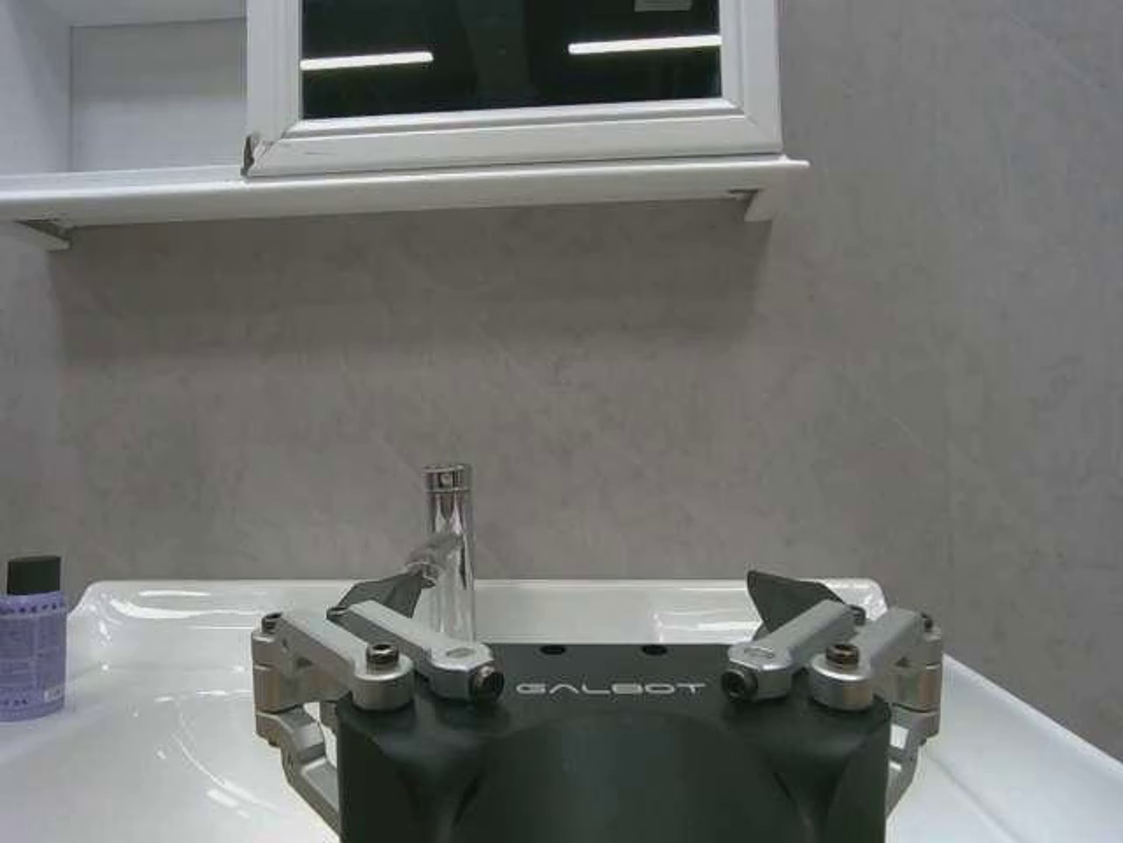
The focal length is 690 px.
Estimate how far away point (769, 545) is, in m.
0.68
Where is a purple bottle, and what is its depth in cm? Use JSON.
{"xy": [32, 634], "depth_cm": 52.3}
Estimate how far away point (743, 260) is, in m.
0.69
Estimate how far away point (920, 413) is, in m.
0.68
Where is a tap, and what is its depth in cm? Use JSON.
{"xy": [446, 545], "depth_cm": 58.3}
